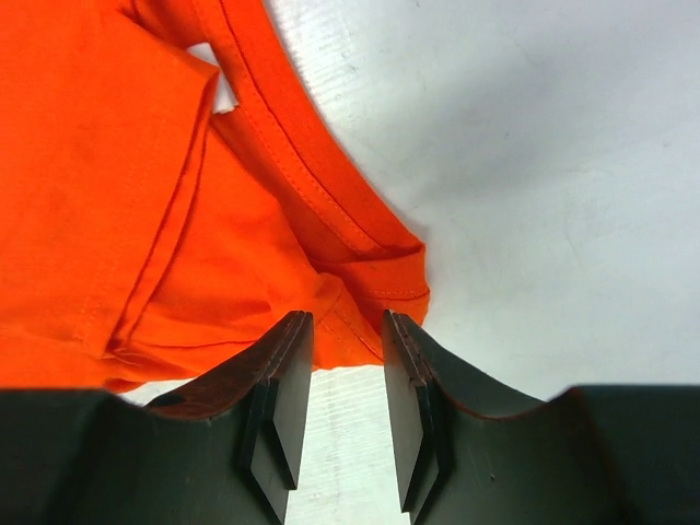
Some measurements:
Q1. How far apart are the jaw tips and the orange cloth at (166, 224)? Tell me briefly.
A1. The straight-line distance between the gripper tips and the orange cloth at (166, 224) is 9.7 cm.

